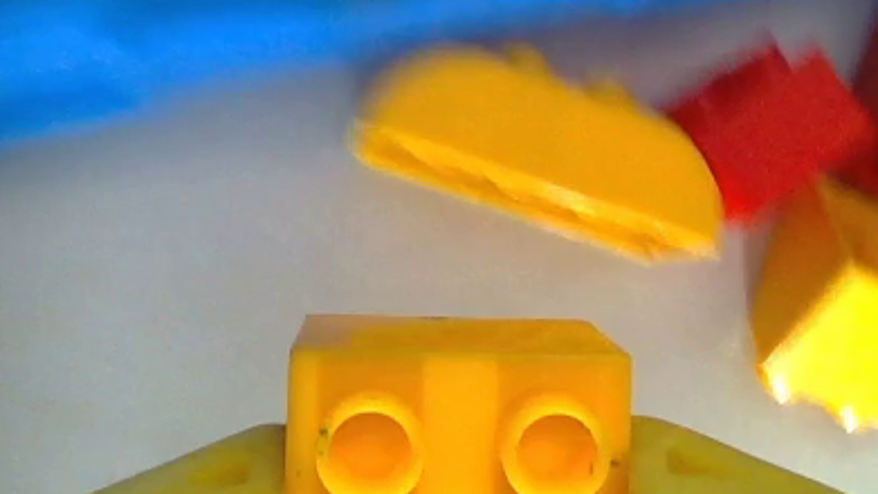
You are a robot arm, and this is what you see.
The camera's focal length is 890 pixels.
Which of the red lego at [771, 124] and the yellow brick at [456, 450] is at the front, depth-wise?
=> It looks like the yellow brick is nearer.
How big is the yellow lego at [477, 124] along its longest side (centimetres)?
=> It comes to about 6.1 centimetres.
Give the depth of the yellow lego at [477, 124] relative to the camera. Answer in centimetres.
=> It's 14.6 centimetres away.
